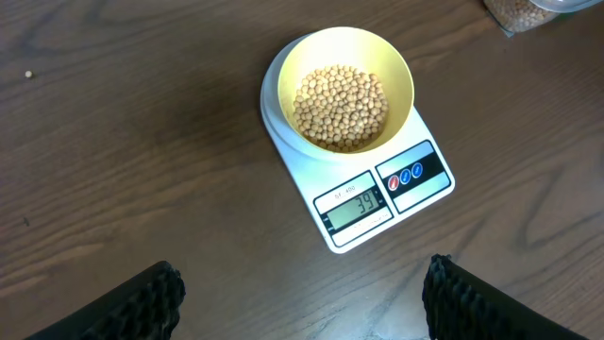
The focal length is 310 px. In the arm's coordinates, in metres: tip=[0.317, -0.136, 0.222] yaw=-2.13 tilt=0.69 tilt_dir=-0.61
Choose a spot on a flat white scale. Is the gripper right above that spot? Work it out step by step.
Flat white scale: at (354, 205)
Spot straight below the gripper: (293, 253)
Offset right in the picture ≈ 0.060 m
Offset up in the picture ≈ 0.048 m
Picture right, in the arm's axes = (cos(yaw), sin(yaw)) = (cos(-2.13), sin(-2.13)) = (-0.531, -0.848)
Picture up, in the arm's axes = (-sin(yaw), cos(yaw)) = (0.848, -0.531)
Move = offset right × picture right + offset up × picture up = 0.060 × (-0.531, -0.848) + 0.048 × (0.848, -0.531) = (0.009, -0.076) m
New position = tip + move = (0.317, -0.136) + (0.009, -0.076) = (0.326, -0.212) m
Distance to move = √(0.009² + (-0.076)²) = 0.077 m
Lined up (within 0.02 m)? 0.077 ≥ 0.02, so no
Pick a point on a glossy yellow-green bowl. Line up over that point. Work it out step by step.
Glossy yellow-green bowl: at (401, 76)
Spot straight below the gripper: (293, 253)
Offset right in the picture ≈ 0.094 m
Offset up in the picture ≈ 0.159 m
Picture right, in the arm's axes = (cos(yaw), sin(yaw)) = (cos(-2.13), sin(-2.13)) = (-0.531, -0.848)
Picture up, in the arm's axes = (-sin(yaw), cos(yaw)) = (0.848, -0.531)
Move = offset right × picture right + offset up × picture up = 0.094 × (-0.531, -0.848) + 0.159 × (0.848, -0.531) = (0.085, -0.164) m
New position = tip + move = (0.317, -0.136) + (0.085, -0.164) = (0.402, -0.300) m
Distance to move = √(0.085² + (-0.164)²) = 0.185 m
Lined up to begin with (within 0.02 m)? 0.185 ≥ 0.02, so no
